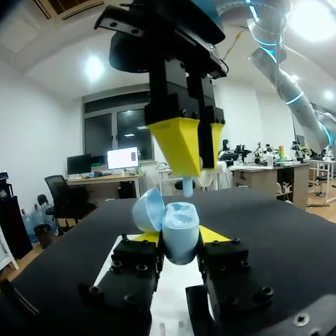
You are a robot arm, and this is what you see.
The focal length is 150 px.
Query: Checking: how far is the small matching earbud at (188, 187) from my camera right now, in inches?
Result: Close to 4.2 in.
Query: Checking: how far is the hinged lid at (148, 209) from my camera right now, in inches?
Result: Close to 3.8 in.
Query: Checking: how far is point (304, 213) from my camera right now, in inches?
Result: Close to 9.9 in.
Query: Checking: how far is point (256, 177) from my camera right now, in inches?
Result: Close to 55.2 in.
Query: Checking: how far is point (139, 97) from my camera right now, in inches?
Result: Close to 108.4 in.
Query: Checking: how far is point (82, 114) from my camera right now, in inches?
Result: Close to 110.6 in.
